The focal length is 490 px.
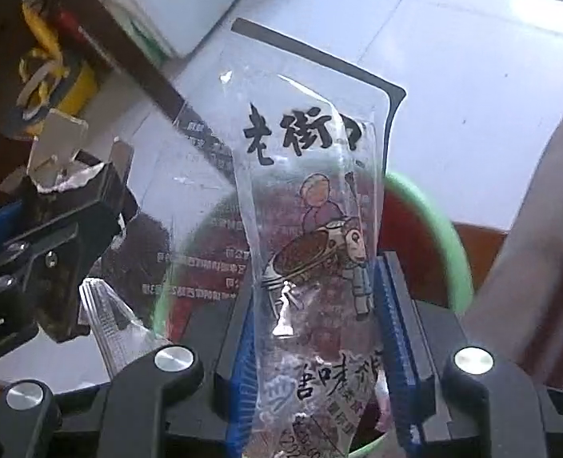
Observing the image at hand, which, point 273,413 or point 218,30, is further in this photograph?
point 218,30

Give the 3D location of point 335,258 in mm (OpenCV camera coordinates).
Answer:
(12, 7, 113)

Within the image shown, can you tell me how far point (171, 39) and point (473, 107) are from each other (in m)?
0.962

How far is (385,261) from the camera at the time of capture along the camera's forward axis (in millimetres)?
112

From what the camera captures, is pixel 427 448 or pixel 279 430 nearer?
pixel 427 448

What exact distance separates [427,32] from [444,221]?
108.2cm

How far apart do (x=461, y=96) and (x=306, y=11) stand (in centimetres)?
60.4

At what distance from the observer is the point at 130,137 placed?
1.506 meters

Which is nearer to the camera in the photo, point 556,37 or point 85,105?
point 556,37

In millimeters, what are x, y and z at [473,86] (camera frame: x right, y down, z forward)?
(468, -340, 1103)

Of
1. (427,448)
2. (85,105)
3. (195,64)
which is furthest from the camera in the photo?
(85,105)

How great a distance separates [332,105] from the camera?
0.395 ft

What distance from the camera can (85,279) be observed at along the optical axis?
18.7 cm

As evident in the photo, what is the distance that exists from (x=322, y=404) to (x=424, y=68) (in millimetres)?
1213

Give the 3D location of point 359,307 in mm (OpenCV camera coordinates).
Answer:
(18, 18, 112)

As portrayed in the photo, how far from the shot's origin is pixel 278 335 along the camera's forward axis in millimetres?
112

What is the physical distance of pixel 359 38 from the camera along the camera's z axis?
4.274 feet

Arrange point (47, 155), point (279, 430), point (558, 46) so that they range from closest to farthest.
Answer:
point (279, 430), point (47, 155), point (558, 46)

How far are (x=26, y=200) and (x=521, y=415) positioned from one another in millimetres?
207

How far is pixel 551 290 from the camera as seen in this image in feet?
0.699

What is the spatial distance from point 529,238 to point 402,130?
0.946 meters

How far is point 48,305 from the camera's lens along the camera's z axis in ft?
0.600

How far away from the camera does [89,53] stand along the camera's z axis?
62.71 inches
